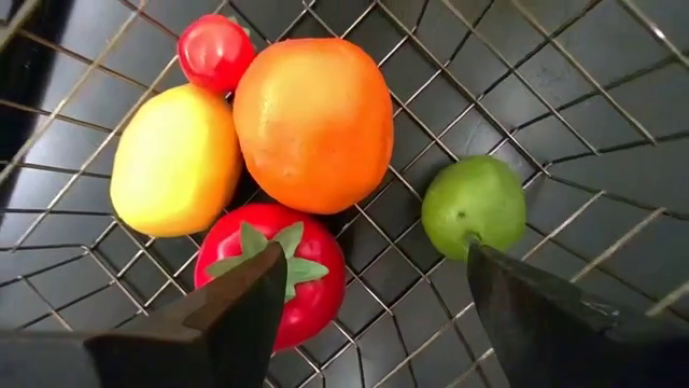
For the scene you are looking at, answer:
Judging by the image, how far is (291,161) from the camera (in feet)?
0.442

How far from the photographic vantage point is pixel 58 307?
0.750 ft

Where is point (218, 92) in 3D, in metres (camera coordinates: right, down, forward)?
(-0.060, -0.049, 0.162)

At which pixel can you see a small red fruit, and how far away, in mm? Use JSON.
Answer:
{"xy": [215, 49], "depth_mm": 148}

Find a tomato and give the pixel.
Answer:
(291,268)

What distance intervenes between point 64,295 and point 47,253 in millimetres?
30

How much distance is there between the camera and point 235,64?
15.2cm

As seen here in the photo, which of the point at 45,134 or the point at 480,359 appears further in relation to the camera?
the point at 45,134

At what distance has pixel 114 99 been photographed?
0.213 meters

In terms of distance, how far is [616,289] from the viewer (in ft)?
0.614

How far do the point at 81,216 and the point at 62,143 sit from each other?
47 millimetres

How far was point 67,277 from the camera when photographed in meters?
0.226

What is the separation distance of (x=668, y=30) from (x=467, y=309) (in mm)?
177

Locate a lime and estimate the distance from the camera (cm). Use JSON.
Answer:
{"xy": [473, 205], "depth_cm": 14.6}

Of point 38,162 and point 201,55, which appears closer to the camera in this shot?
point 201,55

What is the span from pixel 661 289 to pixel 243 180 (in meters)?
0.238

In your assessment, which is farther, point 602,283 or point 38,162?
point 38,162

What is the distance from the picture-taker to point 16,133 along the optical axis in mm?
223

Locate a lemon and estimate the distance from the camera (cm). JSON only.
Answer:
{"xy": [172, 162], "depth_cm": 15.2}

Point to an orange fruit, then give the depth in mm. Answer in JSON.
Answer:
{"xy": [312, 119], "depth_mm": 130}

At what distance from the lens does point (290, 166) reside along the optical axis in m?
0.135

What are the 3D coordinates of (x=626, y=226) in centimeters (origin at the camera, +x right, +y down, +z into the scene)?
(14.9, 1.6, 18.4)
